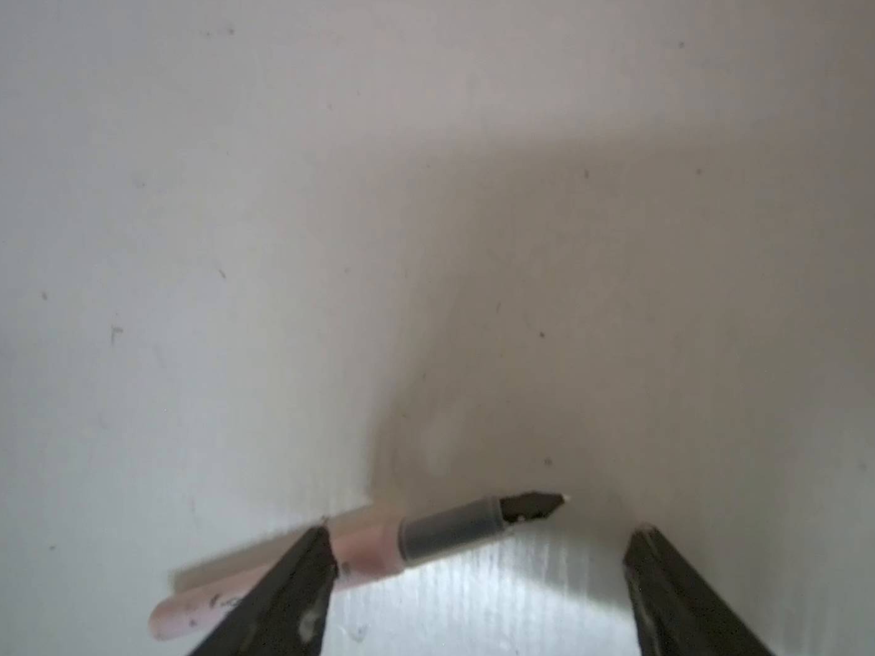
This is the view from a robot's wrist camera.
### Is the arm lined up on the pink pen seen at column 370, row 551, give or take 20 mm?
No.

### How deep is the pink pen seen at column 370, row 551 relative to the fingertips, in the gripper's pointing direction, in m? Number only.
0.009

